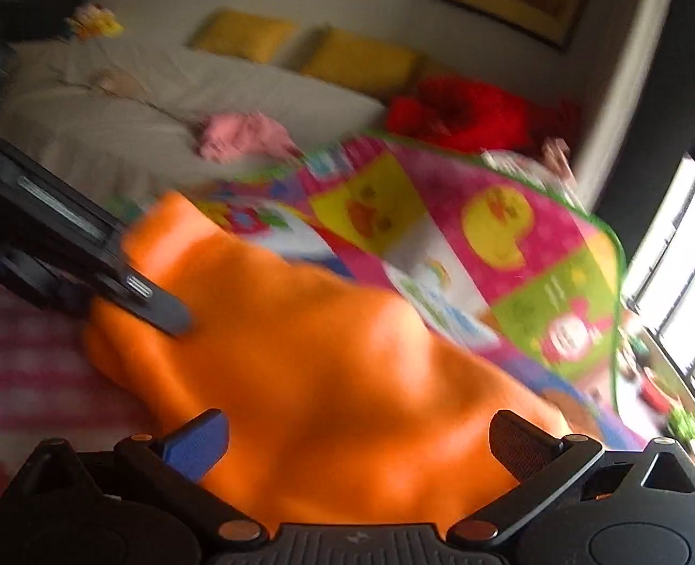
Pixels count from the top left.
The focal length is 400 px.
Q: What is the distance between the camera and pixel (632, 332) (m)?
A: ~2.525 metres
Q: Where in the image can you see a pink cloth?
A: (245, 134)
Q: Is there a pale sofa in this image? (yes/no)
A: yes
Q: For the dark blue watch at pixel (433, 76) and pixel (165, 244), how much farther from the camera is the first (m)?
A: The camera can't see the dark blue watch from here.
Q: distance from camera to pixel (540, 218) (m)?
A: ~0.565 metres
